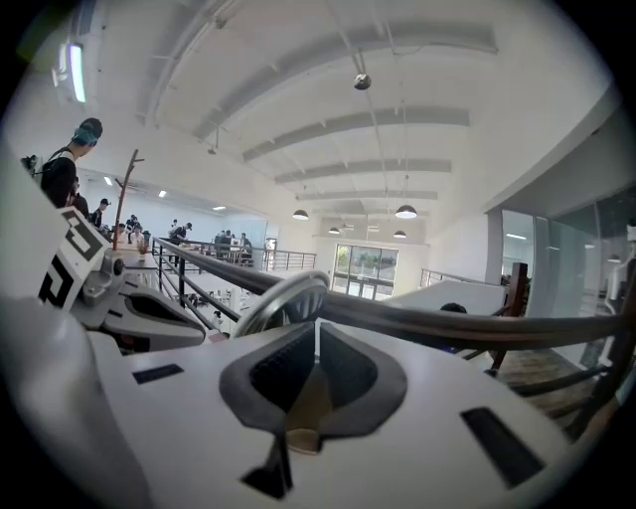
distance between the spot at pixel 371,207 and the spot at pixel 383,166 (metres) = 3.11
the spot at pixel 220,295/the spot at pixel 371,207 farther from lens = spot at pixel 371,207
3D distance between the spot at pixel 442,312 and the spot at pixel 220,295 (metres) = 5.39
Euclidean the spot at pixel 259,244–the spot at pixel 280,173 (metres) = 2.78
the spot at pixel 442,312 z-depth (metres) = 0.28
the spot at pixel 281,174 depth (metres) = 5.01
